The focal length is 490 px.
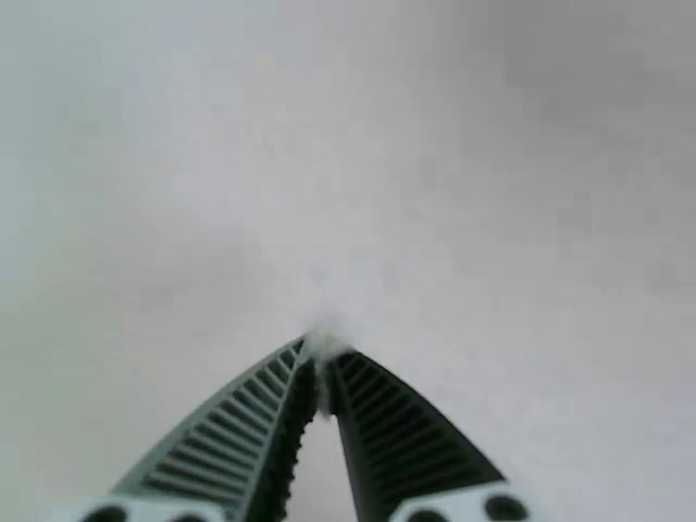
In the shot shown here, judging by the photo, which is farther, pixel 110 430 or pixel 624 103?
pixel 110 430

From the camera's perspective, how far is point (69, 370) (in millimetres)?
197

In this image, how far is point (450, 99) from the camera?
0.151 m

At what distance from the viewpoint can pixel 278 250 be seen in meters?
0.172

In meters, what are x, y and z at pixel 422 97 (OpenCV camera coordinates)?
(0.026, -0.049, 0.152)

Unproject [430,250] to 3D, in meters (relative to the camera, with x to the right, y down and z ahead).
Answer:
(0.031, -0.002, 0.164)

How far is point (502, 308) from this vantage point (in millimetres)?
167

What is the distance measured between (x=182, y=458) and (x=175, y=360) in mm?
108

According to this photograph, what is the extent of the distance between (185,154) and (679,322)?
172 millimetres

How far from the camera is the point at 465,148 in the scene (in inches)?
6.09

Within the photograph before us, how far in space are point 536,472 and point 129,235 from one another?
0.171 meters

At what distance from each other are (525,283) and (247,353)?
0.102 m

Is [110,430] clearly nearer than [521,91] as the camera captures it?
No

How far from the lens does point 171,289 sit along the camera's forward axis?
182mm

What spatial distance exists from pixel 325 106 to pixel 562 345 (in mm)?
112

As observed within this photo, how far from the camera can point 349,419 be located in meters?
0.105

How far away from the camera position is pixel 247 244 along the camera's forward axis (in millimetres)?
174

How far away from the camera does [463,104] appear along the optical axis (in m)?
0.151

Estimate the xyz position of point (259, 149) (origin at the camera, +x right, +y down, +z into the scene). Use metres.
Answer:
(-0.026, -0.035, 0.164)

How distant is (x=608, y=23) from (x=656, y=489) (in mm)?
159
